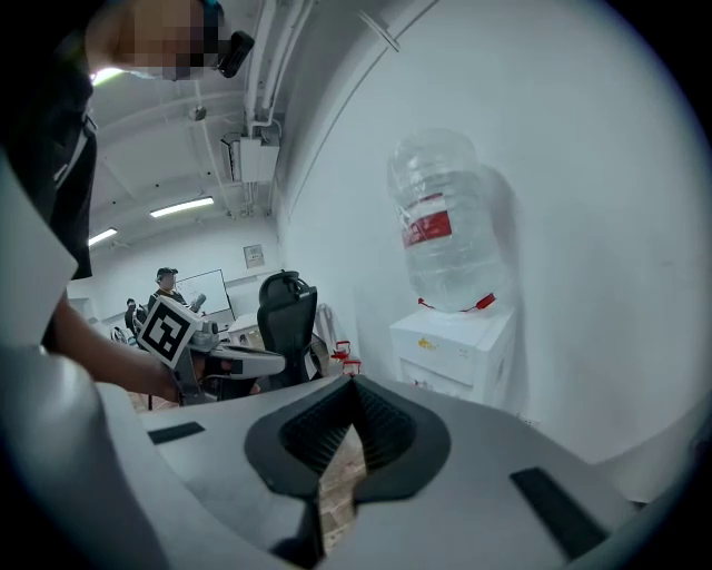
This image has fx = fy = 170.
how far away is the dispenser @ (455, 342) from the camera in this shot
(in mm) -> I'd estimate 316 millimeters.
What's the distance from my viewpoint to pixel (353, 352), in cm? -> Roughly 143.6 centimeters from the viewpoint.
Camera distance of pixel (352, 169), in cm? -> The depth is 91.5 centimeters.
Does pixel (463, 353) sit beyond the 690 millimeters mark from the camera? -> No.
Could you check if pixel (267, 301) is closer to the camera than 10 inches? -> No.
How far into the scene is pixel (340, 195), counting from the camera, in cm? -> I'd estimate 108.0 centimeters.
